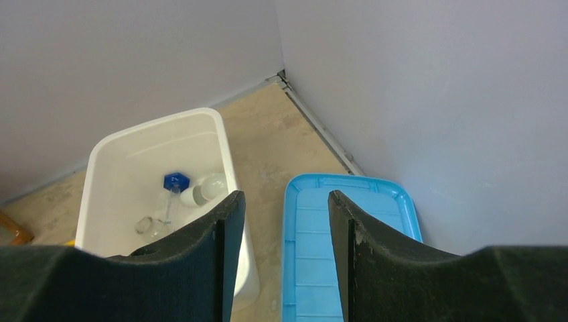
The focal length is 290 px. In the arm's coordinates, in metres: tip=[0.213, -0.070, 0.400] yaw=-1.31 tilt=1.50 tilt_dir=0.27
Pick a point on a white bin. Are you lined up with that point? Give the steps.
White bin: at (176, 143)
Going straight down, the gripper lands at: (320, 305)
Offset right in the image ~ -0.247 m
Offset up in the image ~ 0.270 m
Image right, in the arm's axes = (cos(yaw), sin(yaw)) = (cos(-1.31), sin(-1.31)) = (0.258, -0.966)
Image up, in the arm's axes = (-sin(yaw), cos(yaw)) = (0.966, 0.258)
Move = offset right * image right + offset up * image up = -0.247 * (0.258, -0.966) + 0.270 * (0.966, 0.258) = (0.197, 0.308) m
Target = tip + move = (0.213, -0.070) + (0.197, 0.308) = (0.410, 0.238) m
Length of the move = sqrt(0.197**2 + 0.308**2) = 0.366 m
Lined up (within 0.02 m)? 0.366 >= 0.02, so no
